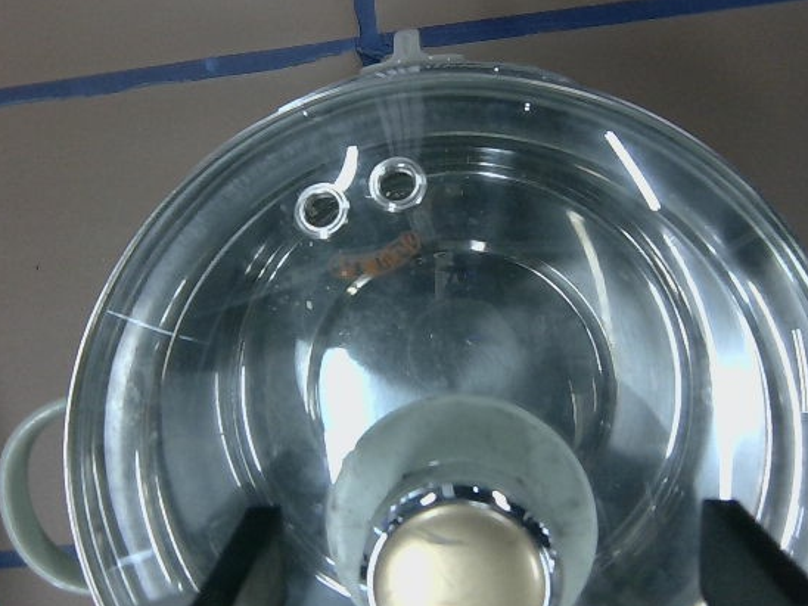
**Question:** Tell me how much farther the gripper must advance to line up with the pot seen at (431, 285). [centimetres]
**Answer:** 14.4cm forward.

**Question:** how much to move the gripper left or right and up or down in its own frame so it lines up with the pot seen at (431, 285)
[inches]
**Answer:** Move the gripper 0.6in to the left and 1.4in up.

